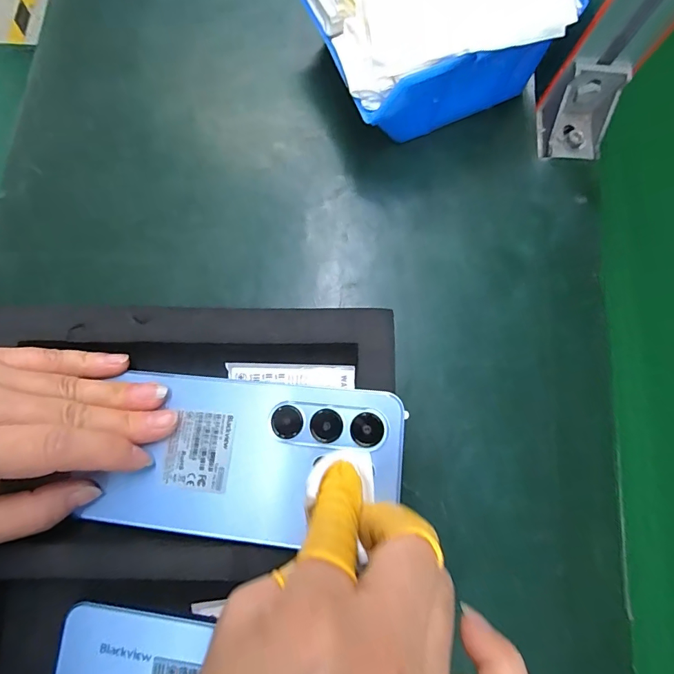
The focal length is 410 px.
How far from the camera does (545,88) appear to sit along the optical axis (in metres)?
0.272

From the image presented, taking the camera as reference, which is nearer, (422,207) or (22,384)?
(22,384)

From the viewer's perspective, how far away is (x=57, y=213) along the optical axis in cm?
26.4

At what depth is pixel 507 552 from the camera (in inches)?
8.93

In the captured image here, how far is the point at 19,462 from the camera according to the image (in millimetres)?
169

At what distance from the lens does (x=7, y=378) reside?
19.0 cm

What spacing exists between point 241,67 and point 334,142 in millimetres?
95

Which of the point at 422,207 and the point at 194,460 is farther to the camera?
the point at 422,207

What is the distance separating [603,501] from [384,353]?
149 millimetres

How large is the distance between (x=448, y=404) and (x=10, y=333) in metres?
0.242

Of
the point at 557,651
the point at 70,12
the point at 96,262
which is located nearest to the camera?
the point at 557,651

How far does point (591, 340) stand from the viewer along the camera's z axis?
0.252 meters

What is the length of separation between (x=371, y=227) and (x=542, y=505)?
0.192 metres

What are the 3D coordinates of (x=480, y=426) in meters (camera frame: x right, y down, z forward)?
(0.084, 0.052, 0.242)

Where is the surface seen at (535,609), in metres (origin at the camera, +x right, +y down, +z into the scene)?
(0.108, 0.149, 0.225)

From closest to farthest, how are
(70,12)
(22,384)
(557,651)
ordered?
(22,384)
(557,651)
(70,12)

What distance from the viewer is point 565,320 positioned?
0.837 feet

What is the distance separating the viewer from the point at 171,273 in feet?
0.852

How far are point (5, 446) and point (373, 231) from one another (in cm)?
21.7

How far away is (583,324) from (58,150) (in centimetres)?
35.8

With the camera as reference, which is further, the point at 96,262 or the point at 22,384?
the point at 96,262

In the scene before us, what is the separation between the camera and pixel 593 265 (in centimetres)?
26.0

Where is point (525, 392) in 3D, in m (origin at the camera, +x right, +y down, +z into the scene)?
(0.112, 0.033, 0.245)
